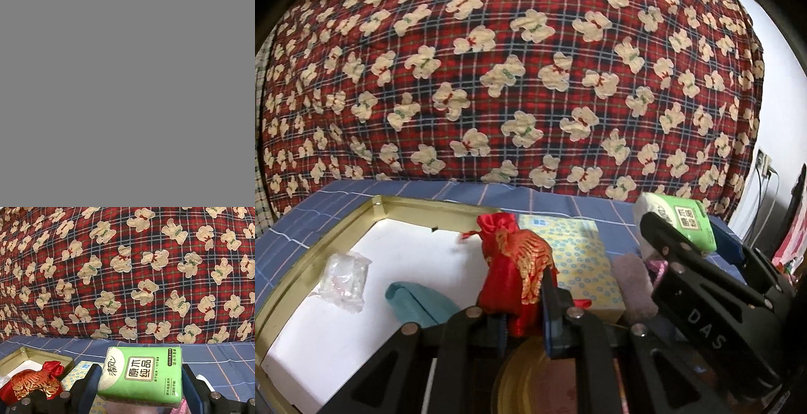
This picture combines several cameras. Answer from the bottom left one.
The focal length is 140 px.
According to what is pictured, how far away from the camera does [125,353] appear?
0.12 meters

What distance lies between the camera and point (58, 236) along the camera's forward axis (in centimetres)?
37.6

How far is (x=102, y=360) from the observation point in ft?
1.09

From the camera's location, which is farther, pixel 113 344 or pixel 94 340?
pixel 94 340

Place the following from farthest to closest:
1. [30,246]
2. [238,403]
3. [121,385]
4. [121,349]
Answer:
[30,246]
[121,349]
[121,385]
[238,403]

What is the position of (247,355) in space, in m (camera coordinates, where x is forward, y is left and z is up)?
(0.281, -0.336, -0.115)

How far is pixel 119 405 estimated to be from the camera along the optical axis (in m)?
0.13

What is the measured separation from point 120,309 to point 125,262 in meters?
0.13

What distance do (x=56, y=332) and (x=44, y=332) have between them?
0.07m

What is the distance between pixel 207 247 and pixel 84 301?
15.53 inches

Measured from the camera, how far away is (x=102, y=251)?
0.37m

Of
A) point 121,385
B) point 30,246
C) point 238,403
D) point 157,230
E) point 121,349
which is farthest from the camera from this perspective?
point 30,246

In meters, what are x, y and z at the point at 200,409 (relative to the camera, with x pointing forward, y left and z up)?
(0.056, -0.039, -0.053)

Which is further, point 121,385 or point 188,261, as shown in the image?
point 188,261

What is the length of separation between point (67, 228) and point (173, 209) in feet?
1.03

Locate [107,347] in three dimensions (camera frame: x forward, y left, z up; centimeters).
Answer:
(39.6, 5.9, -10.4)

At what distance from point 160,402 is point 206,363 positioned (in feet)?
0.88

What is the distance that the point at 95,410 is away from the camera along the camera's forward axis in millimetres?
124

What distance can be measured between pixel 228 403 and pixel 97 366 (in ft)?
0.32

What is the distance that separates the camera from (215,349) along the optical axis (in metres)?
0.34

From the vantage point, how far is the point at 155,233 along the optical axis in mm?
340

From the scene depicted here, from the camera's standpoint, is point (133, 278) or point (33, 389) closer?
point (33, 389)

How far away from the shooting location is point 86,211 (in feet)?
1.18
